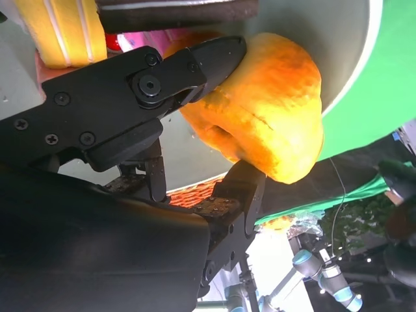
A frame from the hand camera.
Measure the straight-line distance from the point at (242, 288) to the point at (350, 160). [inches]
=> 34.0 in
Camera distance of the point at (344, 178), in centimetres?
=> 89.6 cm
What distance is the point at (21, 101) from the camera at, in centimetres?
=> 18.3 cm
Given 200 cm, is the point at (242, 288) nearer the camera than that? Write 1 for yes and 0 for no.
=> 1
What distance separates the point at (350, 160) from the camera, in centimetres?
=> 91.1 cm
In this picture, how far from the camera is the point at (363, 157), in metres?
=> 0.915 m
